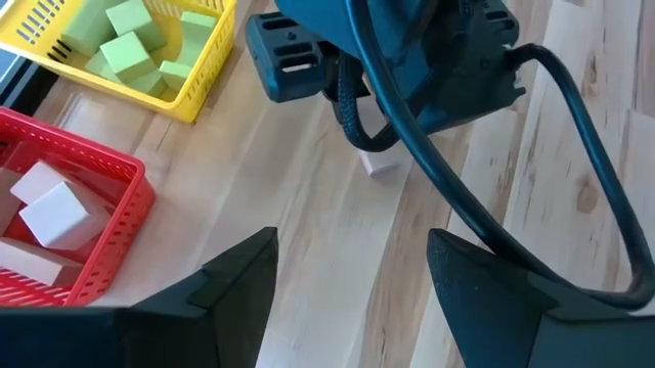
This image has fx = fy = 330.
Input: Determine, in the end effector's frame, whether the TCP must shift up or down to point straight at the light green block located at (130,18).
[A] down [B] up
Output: B
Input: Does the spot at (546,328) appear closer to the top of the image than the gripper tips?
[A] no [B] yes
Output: A
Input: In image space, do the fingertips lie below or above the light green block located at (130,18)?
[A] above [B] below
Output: B
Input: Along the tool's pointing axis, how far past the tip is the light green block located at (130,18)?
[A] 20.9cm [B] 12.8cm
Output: A
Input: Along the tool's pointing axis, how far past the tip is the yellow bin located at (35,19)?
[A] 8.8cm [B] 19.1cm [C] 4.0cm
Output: B
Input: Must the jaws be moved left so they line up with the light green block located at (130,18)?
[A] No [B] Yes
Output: B
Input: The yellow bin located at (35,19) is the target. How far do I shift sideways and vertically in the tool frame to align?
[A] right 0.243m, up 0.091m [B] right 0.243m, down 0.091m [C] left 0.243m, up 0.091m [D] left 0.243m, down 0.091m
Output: C
